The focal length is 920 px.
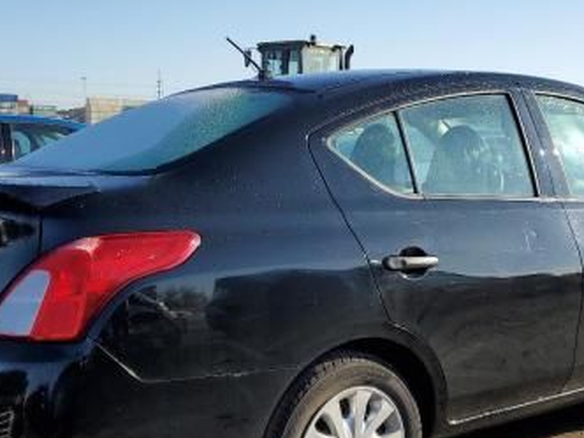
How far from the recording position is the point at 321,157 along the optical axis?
3.16 metres

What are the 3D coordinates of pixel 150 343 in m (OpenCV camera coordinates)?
(-0.40, 0.36, 2.63)

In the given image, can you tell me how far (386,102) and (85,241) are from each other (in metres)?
1.30

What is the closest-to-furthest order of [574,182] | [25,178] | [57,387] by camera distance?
1. [57,387]
2. [25,178]
3. [574,182]

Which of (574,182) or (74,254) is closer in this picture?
(74,254)

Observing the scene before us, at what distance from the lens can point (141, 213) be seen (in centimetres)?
274

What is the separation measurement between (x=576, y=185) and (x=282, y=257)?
1.61 meters

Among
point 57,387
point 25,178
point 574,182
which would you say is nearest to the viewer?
point 57,387

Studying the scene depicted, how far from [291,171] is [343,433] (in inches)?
35.2

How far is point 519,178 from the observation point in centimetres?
372

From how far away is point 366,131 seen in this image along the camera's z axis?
10.9 feet

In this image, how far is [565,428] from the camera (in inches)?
173

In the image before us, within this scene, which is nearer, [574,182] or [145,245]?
[145,245]

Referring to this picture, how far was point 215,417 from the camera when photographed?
108 inches

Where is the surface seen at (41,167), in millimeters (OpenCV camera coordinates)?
(-916, -183, 3469)

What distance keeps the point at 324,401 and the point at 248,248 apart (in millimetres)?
567

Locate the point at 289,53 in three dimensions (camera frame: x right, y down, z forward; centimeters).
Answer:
(-4, -335, 1909)

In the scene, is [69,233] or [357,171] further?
[357,171]

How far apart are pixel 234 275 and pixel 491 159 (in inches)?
54.7

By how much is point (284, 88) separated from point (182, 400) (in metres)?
1.34

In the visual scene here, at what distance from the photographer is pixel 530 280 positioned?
11.5 feet

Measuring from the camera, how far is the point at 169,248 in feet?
8.95

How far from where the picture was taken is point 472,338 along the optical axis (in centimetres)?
334
